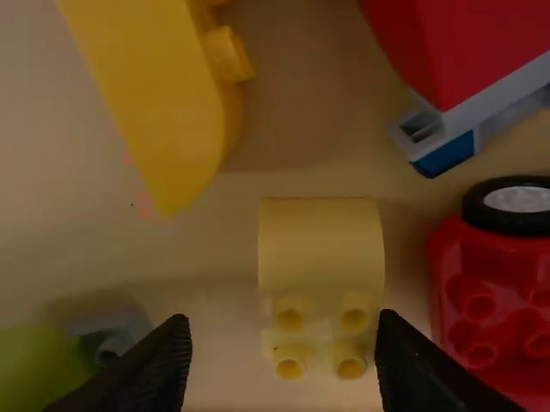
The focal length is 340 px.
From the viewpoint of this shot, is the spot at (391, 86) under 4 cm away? no
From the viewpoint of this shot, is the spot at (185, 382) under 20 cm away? yes
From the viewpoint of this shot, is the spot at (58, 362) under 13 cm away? yes
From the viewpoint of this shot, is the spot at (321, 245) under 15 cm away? yes
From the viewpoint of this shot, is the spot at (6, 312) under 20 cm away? yes
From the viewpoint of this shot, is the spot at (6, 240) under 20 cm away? yes
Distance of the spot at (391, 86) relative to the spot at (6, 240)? roughly 12.4 cm
